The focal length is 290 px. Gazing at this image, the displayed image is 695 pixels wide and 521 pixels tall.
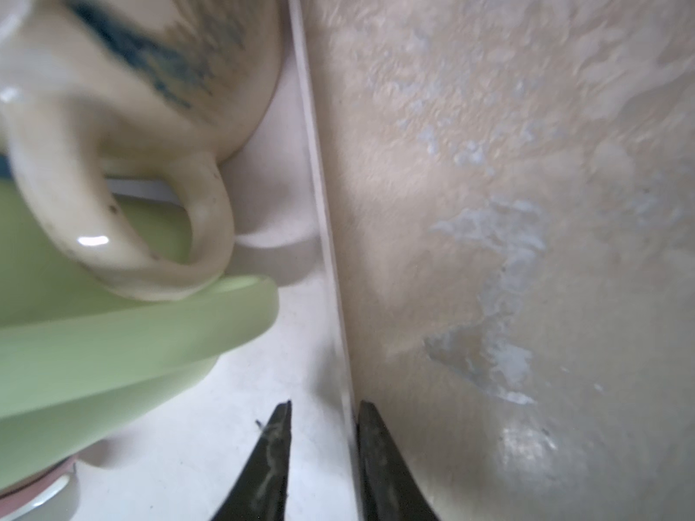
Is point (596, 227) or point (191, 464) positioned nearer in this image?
point (596, 227)

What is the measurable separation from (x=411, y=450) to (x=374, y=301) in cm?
4.9

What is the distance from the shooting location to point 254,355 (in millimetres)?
114

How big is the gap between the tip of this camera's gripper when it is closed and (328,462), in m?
0.023

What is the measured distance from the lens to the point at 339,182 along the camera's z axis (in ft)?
0.347

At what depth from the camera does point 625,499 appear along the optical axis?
0.295 feet

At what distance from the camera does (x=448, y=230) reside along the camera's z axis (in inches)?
3.89

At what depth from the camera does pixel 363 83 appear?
0.339ft

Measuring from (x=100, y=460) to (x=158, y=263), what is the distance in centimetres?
14.6

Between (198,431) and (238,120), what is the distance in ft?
0.390

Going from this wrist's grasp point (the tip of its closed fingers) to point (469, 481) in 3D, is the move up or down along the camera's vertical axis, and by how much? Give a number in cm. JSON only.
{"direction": "down", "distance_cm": 1.8}

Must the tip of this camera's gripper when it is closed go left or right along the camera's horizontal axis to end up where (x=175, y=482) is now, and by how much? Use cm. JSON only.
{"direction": "left", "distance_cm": 6.9}

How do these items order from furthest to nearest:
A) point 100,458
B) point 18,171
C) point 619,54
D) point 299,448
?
1. point 100,458
2. point 299,448
3. point 619,54
4. point 18,171

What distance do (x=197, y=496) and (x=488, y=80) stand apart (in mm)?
187

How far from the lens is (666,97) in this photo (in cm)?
8.5

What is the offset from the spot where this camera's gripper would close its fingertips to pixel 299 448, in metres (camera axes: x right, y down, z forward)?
(-0.010, 0.017, 0.015)

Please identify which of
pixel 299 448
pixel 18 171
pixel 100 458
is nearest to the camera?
pixel 18 171

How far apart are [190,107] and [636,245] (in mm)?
125

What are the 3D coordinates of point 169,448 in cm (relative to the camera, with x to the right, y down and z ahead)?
(-8.0, 7.9, 12.7)

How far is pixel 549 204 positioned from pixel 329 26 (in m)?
0.093

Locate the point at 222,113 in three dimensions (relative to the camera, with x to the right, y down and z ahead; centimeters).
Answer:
(-3.6, -4.0, 8.2)

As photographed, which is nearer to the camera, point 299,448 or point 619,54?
point 619,54

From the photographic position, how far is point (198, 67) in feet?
0.222

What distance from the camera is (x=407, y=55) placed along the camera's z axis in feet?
0.328

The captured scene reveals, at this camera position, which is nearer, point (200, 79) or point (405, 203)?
point (200, 79)

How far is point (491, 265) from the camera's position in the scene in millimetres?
96

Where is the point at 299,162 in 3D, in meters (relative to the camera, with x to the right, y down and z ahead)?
(-0.018, -0.034, 0.107)
